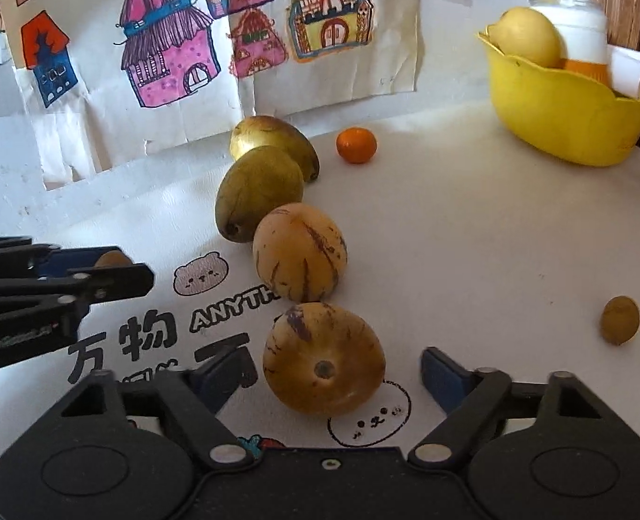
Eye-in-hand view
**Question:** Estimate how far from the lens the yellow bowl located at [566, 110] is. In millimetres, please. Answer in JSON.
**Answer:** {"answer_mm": 213}

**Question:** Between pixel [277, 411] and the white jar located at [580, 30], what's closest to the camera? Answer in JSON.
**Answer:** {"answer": "pixel [277, 411]"}

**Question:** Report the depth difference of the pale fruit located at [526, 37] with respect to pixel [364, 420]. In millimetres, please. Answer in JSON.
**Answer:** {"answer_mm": 50}

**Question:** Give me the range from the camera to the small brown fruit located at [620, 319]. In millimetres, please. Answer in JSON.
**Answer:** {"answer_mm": 138}

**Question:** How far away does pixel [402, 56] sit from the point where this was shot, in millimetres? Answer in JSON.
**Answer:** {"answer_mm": 301}

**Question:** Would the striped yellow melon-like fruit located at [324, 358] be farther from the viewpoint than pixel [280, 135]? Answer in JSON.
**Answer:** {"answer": false}

